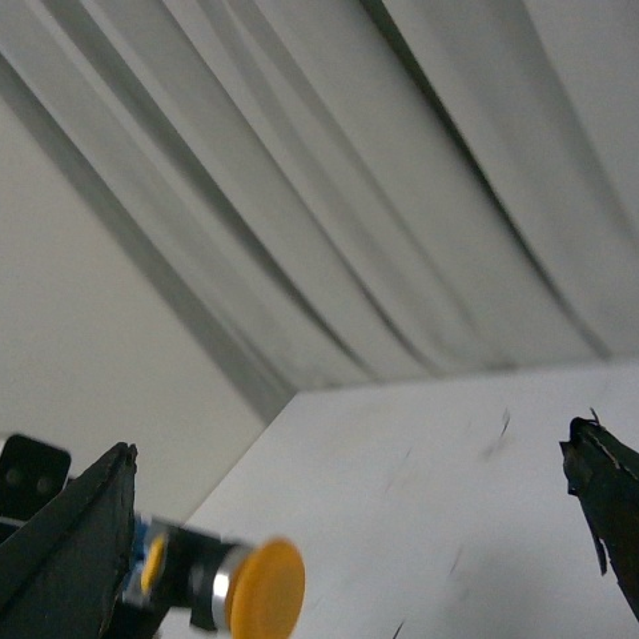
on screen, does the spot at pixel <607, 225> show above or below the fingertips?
In the image, the spot at pixel <607, 225> is above the fingertips.
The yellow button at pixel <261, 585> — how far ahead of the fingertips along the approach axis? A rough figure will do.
Looks like 3 centimeters.
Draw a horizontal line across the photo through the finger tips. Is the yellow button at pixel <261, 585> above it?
No.
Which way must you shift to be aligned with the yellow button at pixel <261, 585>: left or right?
Confirmed: left.
